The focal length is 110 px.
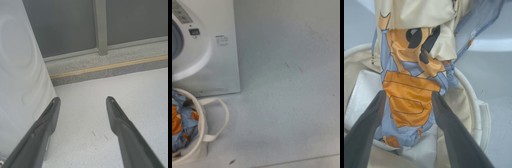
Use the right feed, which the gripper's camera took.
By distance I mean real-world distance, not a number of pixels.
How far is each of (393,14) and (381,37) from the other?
0.122 feet

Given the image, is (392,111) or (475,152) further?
(392,111)

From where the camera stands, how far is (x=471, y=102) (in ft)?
0.787

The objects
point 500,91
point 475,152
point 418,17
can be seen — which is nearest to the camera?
point 475,152

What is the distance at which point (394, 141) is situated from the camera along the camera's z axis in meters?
0.231

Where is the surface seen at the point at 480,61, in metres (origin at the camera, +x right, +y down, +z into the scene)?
(0.106, -0.046, 0.246)

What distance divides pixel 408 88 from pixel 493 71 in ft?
0.633

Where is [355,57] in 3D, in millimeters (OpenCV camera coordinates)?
(-163, -58, 234)

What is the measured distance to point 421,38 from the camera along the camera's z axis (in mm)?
158

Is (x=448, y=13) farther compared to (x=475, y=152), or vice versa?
(x=448, y=13)

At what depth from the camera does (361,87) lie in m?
0.263

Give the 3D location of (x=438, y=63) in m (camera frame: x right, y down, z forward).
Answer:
(0.017, -0.032, 0.187)

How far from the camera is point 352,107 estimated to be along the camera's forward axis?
243mm

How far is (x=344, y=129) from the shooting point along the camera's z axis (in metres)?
0.225

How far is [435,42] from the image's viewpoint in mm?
169

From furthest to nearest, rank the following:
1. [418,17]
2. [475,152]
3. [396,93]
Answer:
1. [396,93]
2. [418,17]
3. [475,152]

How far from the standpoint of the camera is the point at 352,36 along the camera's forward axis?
0.904ft

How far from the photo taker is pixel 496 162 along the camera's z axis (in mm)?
445

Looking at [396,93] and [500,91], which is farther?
[500,91]

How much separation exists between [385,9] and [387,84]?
120 millimetres

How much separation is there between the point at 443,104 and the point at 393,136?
183mm

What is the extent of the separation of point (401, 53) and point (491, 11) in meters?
0.144

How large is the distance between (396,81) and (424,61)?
67 mm
